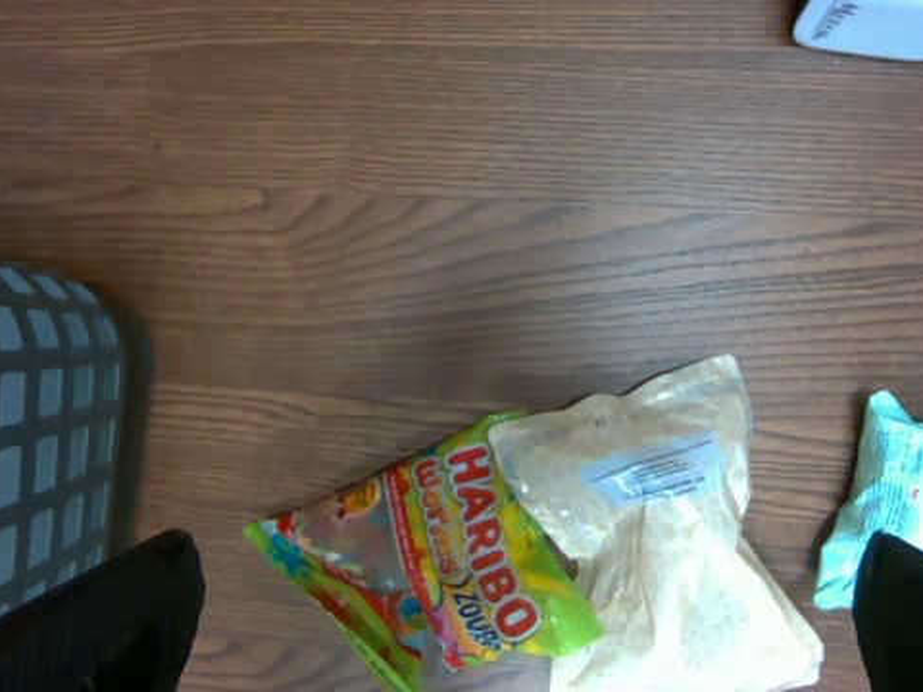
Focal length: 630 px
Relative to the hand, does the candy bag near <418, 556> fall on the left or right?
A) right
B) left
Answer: B
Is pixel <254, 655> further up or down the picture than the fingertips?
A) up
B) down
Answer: B
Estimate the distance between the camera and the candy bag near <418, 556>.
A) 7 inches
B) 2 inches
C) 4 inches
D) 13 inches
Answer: D
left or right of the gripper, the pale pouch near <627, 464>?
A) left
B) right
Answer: B
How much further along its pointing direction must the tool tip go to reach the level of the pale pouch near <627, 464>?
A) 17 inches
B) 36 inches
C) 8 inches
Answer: C
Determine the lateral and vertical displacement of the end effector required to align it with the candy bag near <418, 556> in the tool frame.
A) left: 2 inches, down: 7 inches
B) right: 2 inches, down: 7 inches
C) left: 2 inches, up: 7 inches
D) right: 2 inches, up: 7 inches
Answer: A
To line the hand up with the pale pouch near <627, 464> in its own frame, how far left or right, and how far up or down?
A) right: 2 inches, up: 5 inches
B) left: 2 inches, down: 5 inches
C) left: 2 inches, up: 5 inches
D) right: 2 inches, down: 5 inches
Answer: D
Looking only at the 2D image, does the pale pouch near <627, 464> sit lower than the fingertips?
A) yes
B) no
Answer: B
